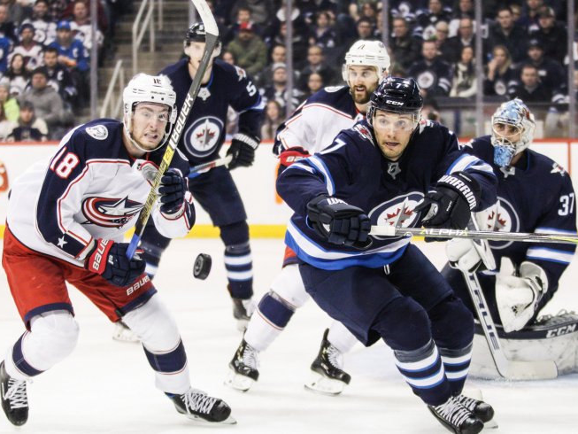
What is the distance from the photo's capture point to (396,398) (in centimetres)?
712

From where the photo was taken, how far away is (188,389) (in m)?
6.53

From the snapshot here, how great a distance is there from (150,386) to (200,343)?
1.41 metres

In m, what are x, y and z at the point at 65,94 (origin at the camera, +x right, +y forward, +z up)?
(-1.53, 15.14, 0.84)

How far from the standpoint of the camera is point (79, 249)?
6.06 metres

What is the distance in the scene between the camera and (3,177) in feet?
48.3

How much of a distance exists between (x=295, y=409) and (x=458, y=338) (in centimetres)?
89

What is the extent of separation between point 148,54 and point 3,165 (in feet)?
6.38

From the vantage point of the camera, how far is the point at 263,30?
1509 cm

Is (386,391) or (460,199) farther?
(386,391)

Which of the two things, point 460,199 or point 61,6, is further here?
point 61,6

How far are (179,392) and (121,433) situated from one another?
217 mm

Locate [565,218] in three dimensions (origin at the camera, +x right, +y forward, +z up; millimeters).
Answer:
(926, 7409, -4)

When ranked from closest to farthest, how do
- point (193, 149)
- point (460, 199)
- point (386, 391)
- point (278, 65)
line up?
1. point (460, 199)
2. point (386, 391)
3. point (193, 149)
4. point (278, 65)

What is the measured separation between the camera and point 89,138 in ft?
19.9

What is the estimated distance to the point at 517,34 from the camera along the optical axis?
14.6m

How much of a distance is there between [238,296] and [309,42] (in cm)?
565

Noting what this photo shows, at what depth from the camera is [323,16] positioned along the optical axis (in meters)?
14.9

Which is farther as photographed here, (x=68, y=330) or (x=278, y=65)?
(x=278, y=65)

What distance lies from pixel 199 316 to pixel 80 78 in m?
5.49

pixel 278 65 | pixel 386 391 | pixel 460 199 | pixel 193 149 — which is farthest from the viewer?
pixel 278 65

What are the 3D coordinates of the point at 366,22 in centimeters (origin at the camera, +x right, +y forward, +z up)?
(52, 1474, 130)

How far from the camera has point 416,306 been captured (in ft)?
19.1
